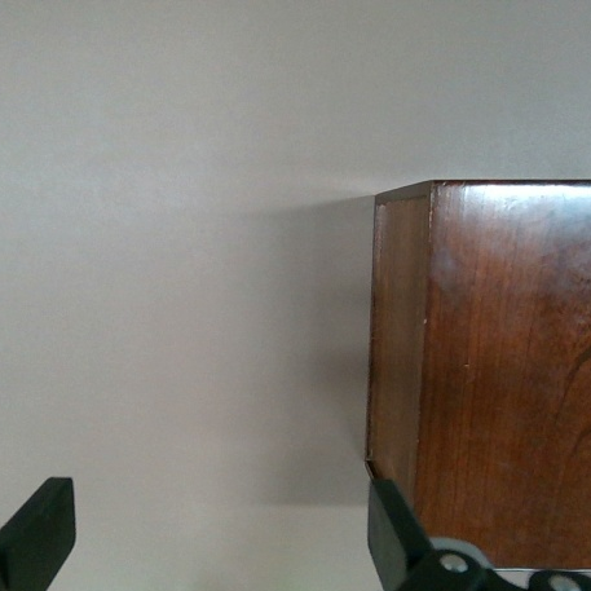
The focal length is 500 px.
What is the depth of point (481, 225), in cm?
39.8
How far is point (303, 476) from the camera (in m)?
0.666
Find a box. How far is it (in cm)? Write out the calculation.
Location: (533, 375)
Edge pixels: (513, 181), (513, 565)
Span in pixels = 565 − 181 = 384 px
Physical span ≈ 33.7 cm
Depth = focal length × physical span / span in pixels = 500 × 33.7 / 384 = 43.9 cm
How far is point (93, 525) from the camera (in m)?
0.686
